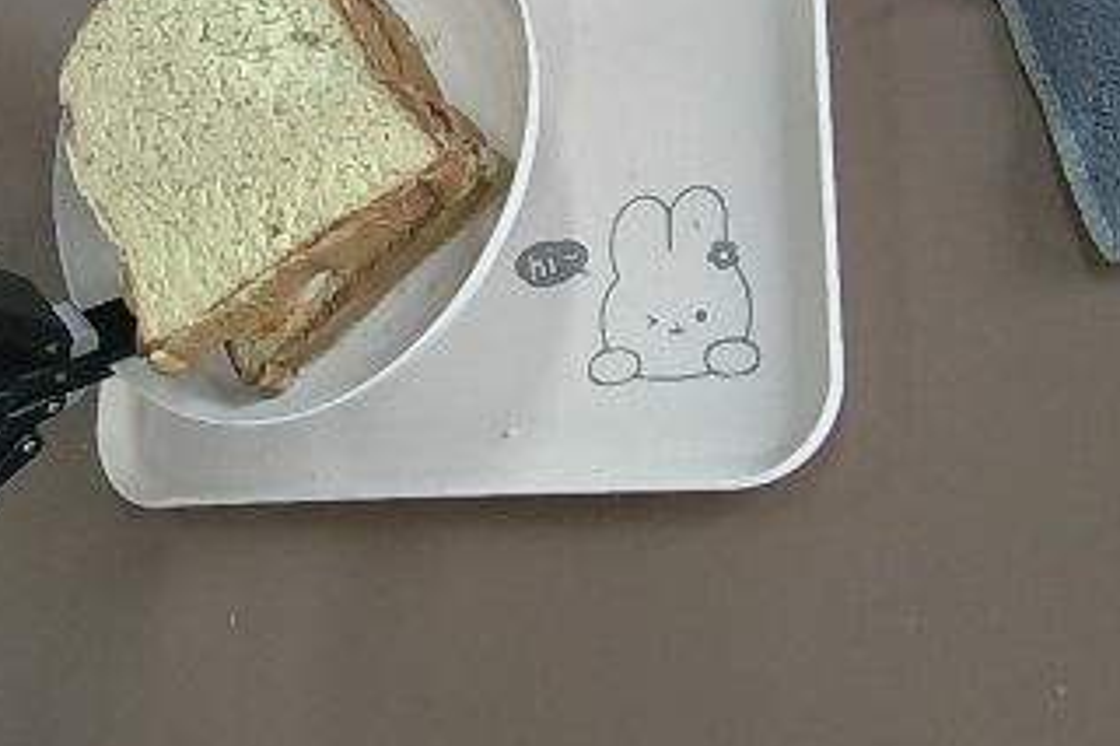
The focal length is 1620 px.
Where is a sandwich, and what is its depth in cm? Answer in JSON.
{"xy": [271, 152], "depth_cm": 53.5}
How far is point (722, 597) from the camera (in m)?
0.49
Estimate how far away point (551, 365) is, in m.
0.54
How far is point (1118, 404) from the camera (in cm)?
43.7
